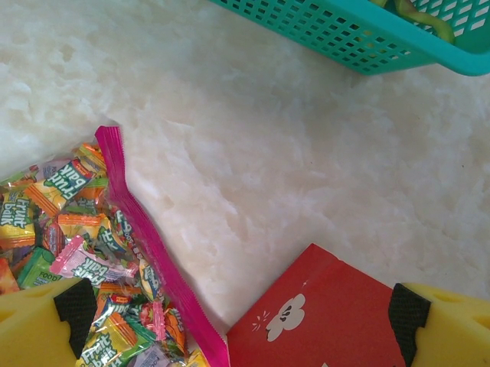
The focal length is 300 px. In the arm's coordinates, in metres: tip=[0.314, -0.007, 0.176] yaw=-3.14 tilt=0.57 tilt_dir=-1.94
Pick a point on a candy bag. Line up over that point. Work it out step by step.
Candy bag: at (17, 233)
Going straight down, the gripper lands at: (198, 240)
Gap right in the picture ~ -0.121 m
Gap up in the picture ~ 0.009 m
Picture right, in the arm's axes = (cos(yaw), sin(yaw)) = (cos(-3.14), sin(-3.14)) = (-1.000, -0.002)
Picture up, in the arm's axes = (-sin(yaw), cos(yaw)) = (0.002, -1.000)
Move = gap right * picture right + gap up * picture up = -0.121 * (-1.000, -0.002) + 0.009 * (0.002, -1.000) = (0.121, -0.009) m
Goal = tip + move = (0.314, -0.007) + (0.121, -0.009) = (0.435, -0.016) m
Length of the move = sqrt(0.121**2 + (-0.009)**2) = 0.121 m
Already lined up (within 0.02 m)? 0.121 >= 0.02, so no
